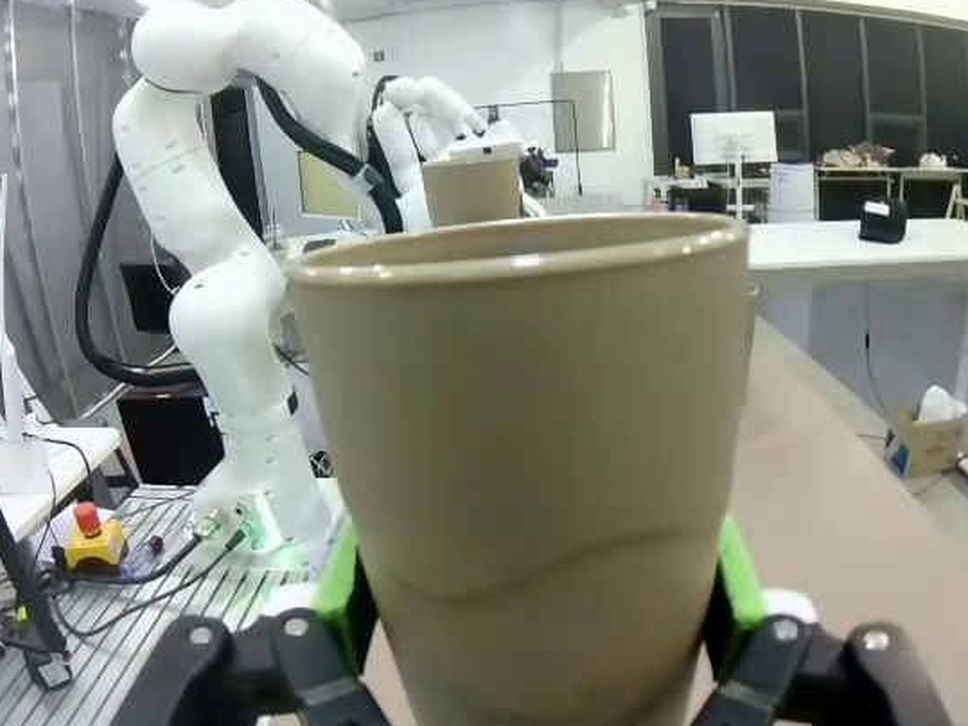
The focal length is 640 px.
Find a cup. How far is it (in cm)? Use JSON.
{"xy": [528, 381], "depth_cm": 7.6}
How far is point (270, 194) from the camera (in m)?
5.586
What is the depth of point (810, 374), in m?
2.930
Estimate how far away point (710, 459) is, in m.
0.091
